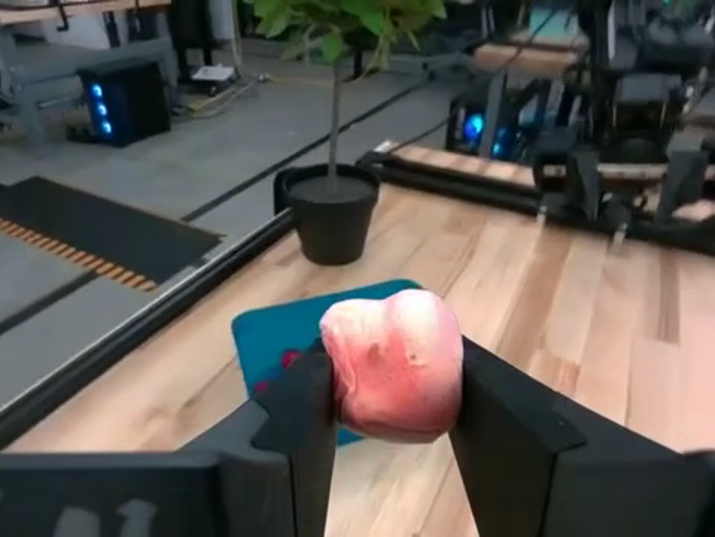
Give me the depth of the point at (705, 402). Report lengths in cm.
Around 46.1 cm.
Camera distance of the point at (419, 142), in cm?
Around 353.7 cm.
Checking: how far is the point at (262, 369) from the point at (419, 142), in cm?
Around 327.9 cm.
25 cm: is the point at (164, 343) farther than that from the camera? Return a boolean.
True
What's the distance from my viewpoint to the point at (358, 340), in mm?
Around 93 mm.
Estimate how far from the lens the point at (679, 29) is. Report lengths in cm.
Around 49.4 cm.
